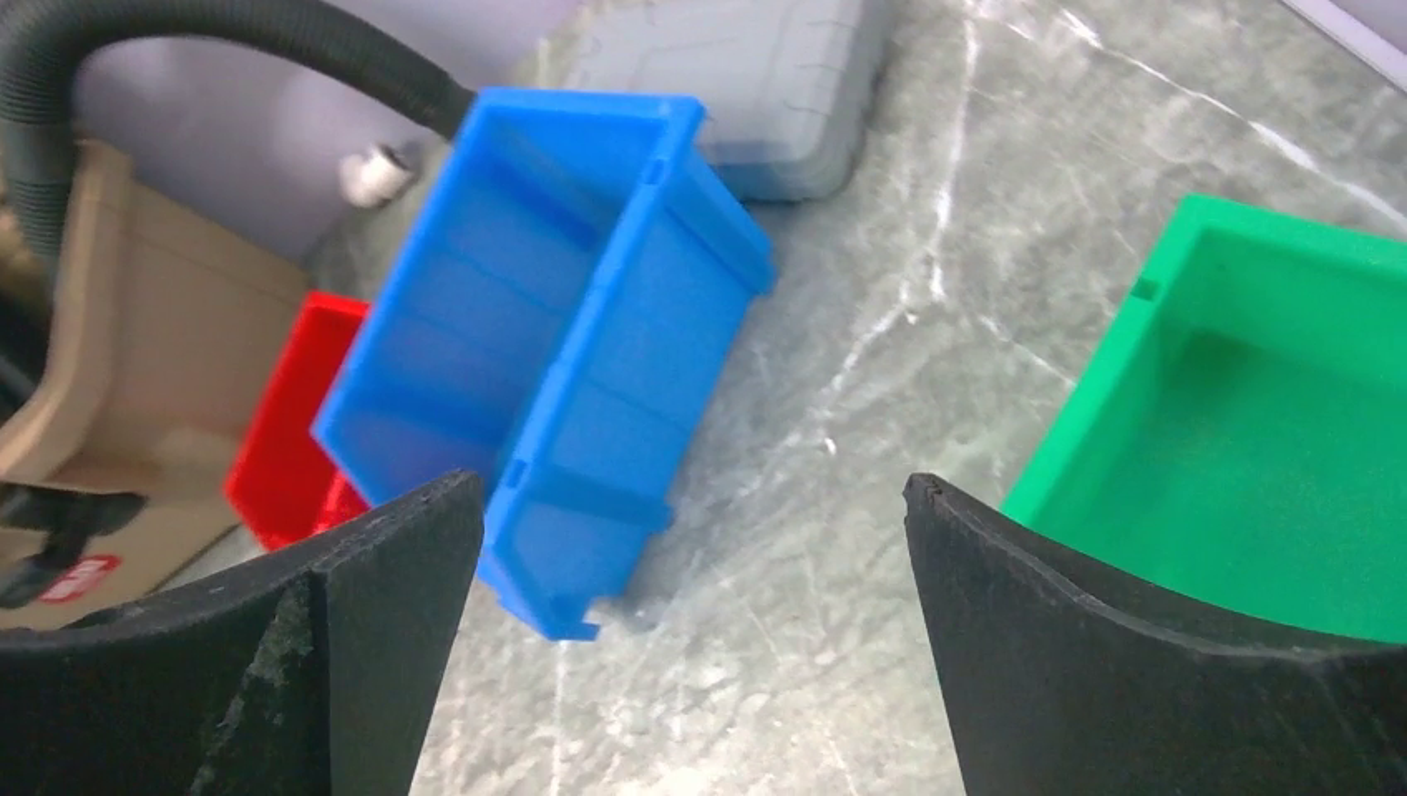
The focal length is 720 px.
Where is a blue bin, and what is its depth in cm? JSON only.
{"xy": [442, 397], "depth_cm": 40.4}
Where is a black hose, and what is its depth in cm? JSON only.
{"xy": [37, 42], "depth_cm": 41.8}
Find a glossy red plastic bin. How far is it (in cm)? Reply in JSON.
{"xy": [291, 493], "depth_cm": 48.1}
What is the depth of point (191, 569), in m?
0.59
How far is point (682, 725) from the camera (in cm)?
33.8
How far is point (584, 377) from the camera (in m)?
0.30
